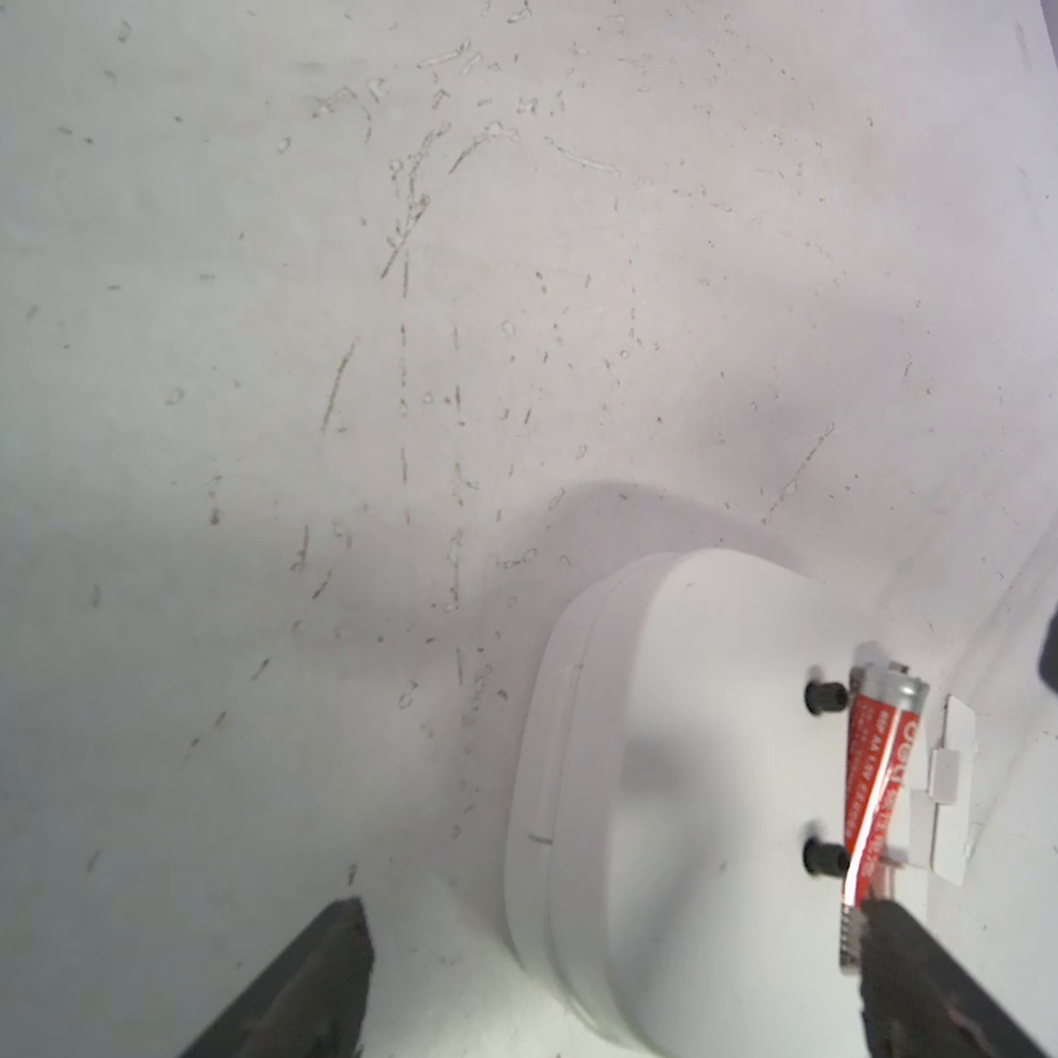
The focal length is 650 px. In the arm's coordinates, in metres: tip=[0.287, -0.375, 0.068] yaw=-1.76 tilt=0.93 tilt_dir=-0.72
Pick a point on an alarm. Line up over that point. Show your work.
Alarm: pixel (663, 802)
Where the gripper would land: (577, 924)
Offset right in the picture ≈ 0.014 m
Offset up in the picture ≈ 0.017 m
Picture right, in the arm's axes = (cos(yaw), sin(yaw)) = (cos(-1.76), sin(-1.76)) = (-0.188, -0.982)
Picture up, in the arm's axes = (-sin(yaw), cos(yaw)) = (0.982, -0.188)
Move = offset right × picture right + offset up × picture up = 0.014 × (-0.188, -0.982) + 0.017 × (0.982, -0.188) = (0.014, -0.017) m
Target = tip + move = (0.287, -0.375) + (0.014, -0.017) = (0.301, -0.392) m
Distance to move = √(0.014² + (-0.017)²) = 0.022 m
Lined up already (within 0.02 m)? 0.022 ≥ 0.02, so no
